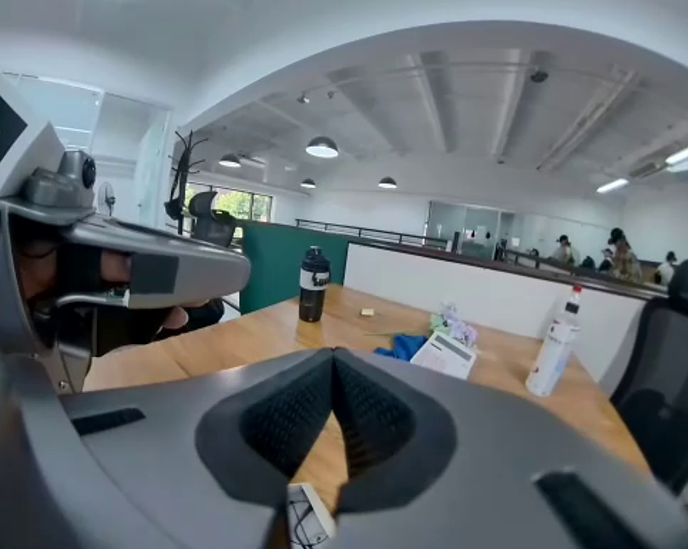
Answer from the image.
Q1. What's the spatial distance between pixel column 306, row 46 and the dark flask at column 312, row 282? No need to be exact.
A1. 158 cm.

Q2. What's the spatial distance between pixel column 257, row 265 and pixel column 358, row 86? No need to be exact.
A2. 361 cm.

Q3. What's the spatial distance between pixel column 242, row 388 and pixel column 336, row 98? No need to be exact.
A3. 438 cm.

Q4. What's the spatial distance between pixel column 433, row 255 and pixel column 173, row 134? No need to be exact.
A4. 343 cm.

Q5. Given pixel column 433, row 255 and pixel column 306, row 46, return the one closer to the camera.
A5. Pixel column 433, row 255.

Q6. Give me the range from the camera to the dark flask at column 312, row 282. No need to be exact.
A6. 58 cm.

